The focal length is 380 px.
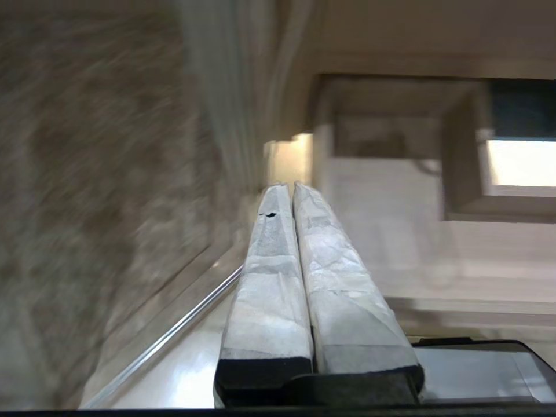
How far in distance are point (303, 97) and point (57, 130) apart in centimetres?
63.7

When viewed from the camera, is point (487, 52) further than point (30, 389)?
No

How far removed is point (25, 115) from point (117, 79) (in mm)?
233

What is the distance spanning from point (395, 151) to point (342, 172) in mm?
105

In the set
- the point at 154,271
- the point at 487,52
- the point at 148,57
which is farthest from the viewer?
the point at 148,57

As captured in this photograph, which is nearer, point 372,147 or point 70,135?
point 372,147

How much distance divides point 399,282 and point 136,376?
54.0 centimetres

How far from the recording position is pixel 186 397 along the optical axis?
74.2cm

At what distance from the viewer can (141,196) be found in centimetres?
83.3

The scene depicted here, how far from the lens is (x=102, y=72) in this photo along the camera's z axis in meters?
0.907

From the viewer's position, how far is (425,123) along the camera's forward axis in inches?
27.03

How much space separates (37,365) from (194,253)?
386mm

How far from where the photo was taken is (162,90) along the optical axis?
0.907m

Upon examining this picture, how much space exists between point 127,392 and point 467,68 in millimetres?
811

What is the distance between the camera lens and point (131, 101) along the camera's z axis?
893 mm

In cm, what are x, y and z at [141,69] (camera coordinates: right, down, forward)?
(-34.3, -34.6, 91.7)

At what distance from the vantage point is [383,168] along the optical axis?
0.668 meters

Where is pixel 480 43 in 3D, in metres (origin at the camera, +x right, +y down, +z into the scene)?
(0.245, -0.201, 0.470)

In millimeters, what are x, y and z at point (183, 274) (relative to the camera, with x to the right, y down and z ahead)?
(-205, 142, 793)

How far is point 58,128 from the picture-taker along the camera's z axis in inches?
33.81

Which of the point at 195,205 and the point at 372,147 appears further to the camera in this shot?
the point at 195,205

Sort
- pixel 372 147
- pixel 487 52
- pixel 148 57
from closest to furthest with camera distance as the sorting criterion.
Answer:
pixel 487 52, pixel 372 147, pixel 148 57

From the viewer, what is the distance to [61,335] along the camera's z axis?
2.430 ft
